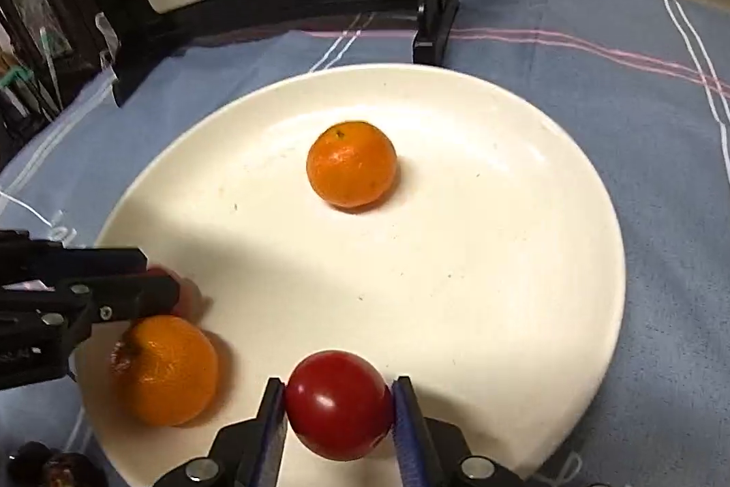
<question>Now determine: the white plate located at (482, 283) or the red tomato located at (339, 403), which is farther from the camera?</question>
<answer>Between the white plate located at (482, 283) and the red tomato located at (339, 403), the one lying at greater depth is the white plate.</answer>
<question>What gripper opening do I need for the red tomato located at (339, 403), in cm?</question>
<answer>The span of the red tomato located at (339, 403) from edge to edge is 3.1 cm.</answer>
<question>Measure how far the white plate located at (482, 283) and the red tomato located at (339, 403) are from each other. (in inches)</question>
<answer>As the crow flies, the white plate located at (482, 283) to the red tomato located at (339, 403) is 3.6 in.</answer>
